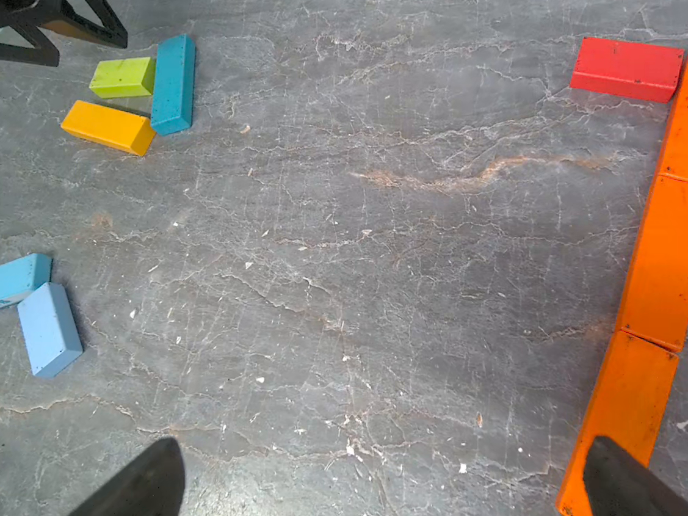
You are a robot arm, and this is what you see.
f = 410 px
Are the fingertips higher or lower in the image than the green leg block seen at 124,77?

lower

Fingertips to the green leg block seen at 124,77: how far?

around 414mm

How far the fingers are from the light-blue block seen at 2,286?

around 381mm

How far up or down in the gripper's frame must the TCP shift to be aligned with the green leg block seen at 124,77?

up: 43mm

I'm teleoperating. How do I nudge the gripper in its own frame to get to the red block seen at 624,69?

right: 152mm, then up: 61mm, then forward: 220mm

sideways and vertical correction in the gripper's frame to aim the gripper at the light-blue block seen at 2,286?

left: 306mm, then down: 89mm

